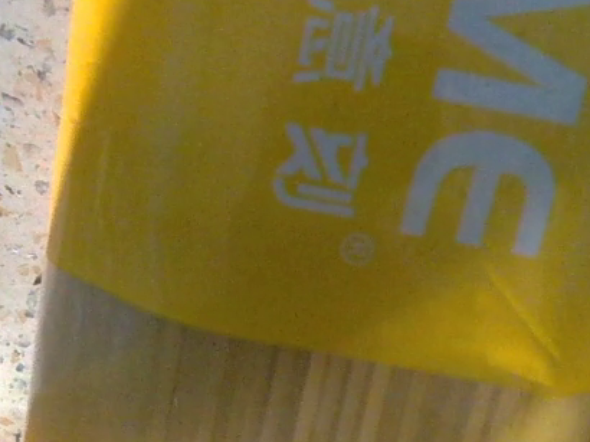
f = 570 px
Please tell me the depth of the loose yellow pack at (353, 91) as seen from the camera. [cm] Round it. 6 centimeters.
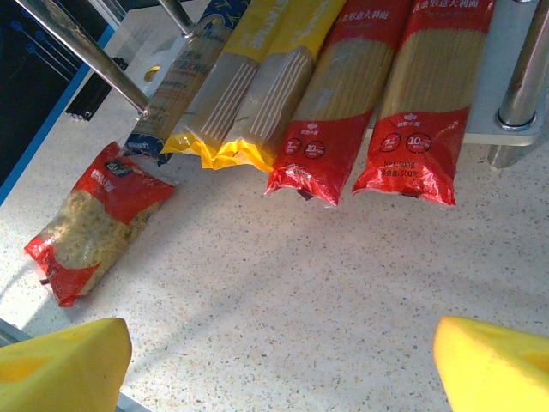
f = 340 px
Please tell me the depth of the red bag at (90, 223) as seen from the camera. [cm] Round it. 47 centimeters.
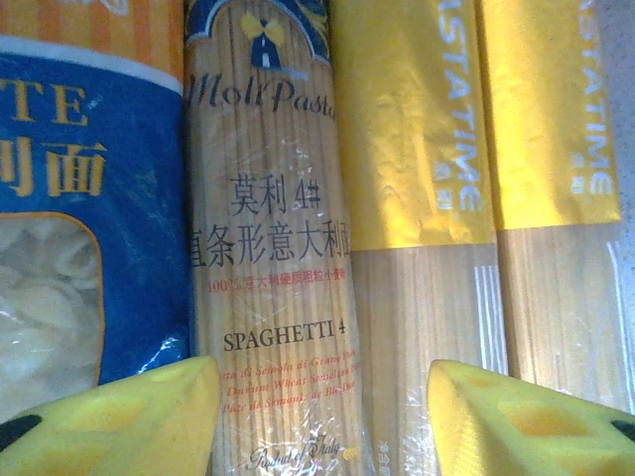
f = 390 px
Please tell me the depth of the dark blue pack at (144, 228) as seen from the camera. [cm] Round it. 13 centimeters.
